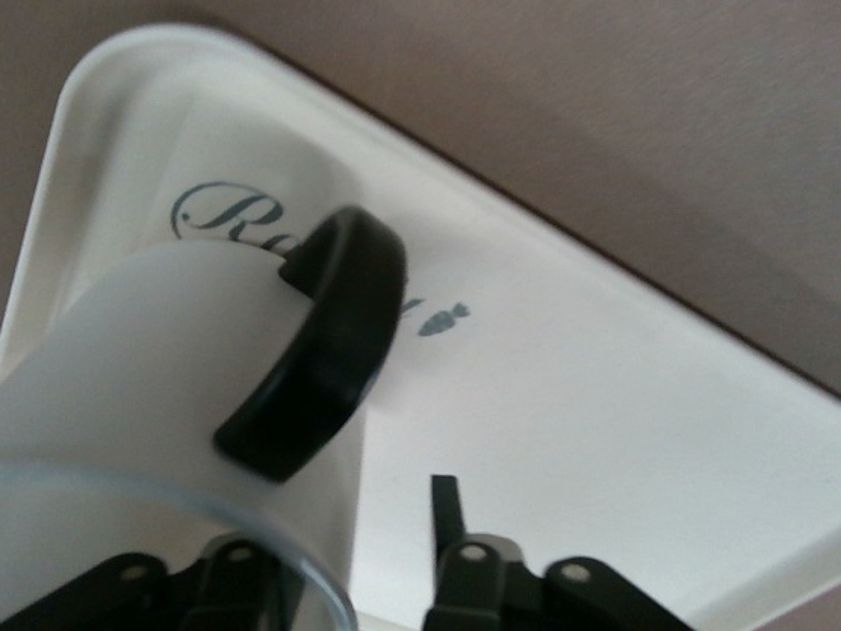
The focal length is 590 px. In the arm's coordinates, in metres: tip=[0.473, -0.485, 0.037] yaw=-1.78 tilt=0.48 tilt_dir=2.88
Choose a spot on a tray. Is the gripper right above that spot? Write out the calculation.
Tray: pixel (645, 438)
Where the gripper would land: (378, 428)
Error right in the picture ≈ 0.091 m
Error up in the picture ≈ -0.005 m
Picture right, in the arm's axes = (cos(yaw), sin(yaw)) = (cos(-1.78), sin(-1.78)) = (-0.208, -0.978)
Picture up, in the arm's axes = (-sin(yaw), cos(yaw)) = (0.978, -0.208)
Move = error right * picture right + error up * picture up = 0.091 * (-0.208, -0.978) + (-0.005) * (0.978, -0.208) = (-0.024, -0.088) m
Target = tip + move = (0.473, -0.485) + (-0.024, -0.088) = (0.449, -0.573) m
Distance to move = sqrt((-0.024)^2 + (-0.088)^2) = 0.091 m
Lined up (within 0.02 m)? 0.091 >= 0.02, so no
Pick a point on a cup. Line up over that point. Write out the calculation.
Cup: pixel (147, 391)
Where the gripper would land: (378, 428)
Error right in the picture ≈ -0.033 m
Error up in the picture ≈ 0.074 m
Picture right, in the arm's axes = (cos(yaw), sin(yaw)) = (cos(-1.78), sin(-1.78)) = (-0.208, -0.978)
Picture up, in the arm's axes = (-sin(yaw), cos(yaw)) = (0.978, -0.208)
Move = error right * picture right + error up * picture up = -0.033 * (-0.208, -0.978) + 0.074 * (0.978, -0.208) = (0.079, 0.017) m
Target = tip + move = (0.473, -0.485) + (0.079, 0.017) = (0.552, -0.468) m
Distance to move = sqrt(0.079^2 + 0.017^2) = 0.081 m
Lined up before moving (within 0.02 m)? 0.081 >= 0.02, so no
